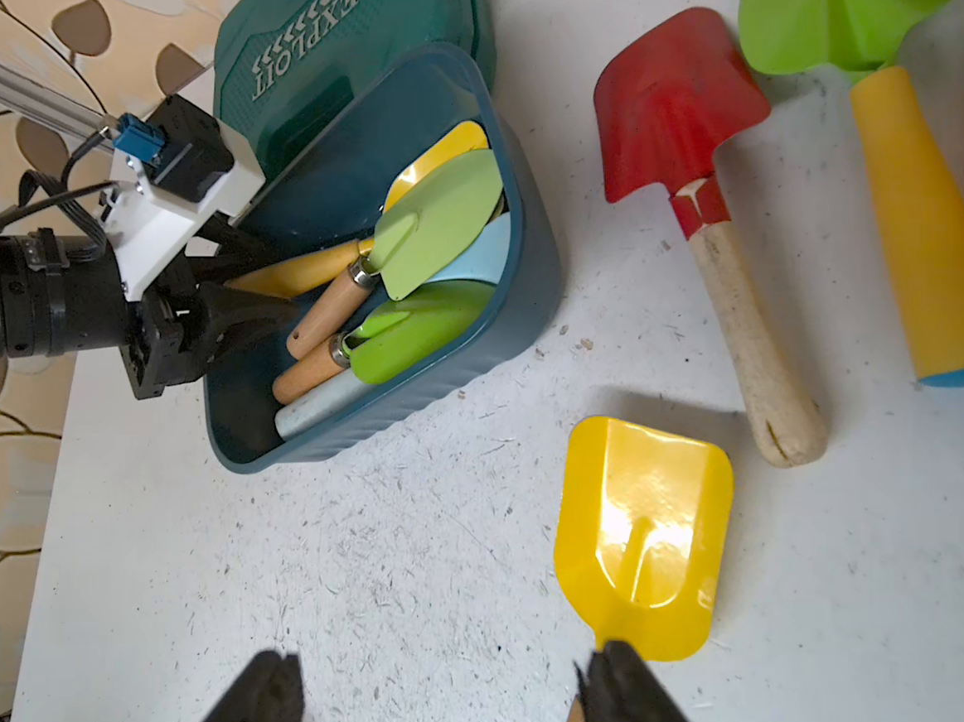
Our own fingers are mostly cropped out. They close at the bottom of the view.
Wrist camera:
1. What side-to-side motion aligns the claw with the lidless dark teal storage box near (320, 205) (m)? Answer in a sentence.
The left-right offset of the lidless dark teal storage box near (320, 205) with respect to the end effector is 0.073 m to the left.
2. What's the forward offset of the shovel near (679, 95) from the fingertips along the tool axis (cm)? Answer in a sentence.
Along where the gripper points, the separation between its tips and the shovel near (679, 95) is 19.6 cm.
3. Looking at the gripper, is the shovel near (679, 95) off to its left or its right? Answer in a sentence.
Horizontally, the shovel near (679, 95) is offset from the gripper to the right.
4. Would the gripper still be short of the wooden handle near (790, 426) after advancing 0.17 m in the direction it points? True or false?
false
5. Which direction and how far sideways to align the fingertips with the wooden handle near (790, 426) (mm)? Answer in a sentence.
Taken left-right from the claw, the wooden handle near (790, 426) is located 125 mm to the right.
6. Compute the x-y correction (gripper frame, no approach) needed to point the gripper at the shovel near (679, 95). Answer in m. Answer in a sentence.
In the gripper's frame, pointing the fingers straight at the shovel near (679, 95) calls for a shift of 0.103 m to the right and 0.078 m up.
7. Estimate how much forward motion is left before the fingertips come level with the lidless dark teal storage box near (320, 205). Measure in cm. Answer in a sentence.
The along-axis distance from the fingertips to the lidless dark teal storage box near (320, 205) works out to 29.9 cm.
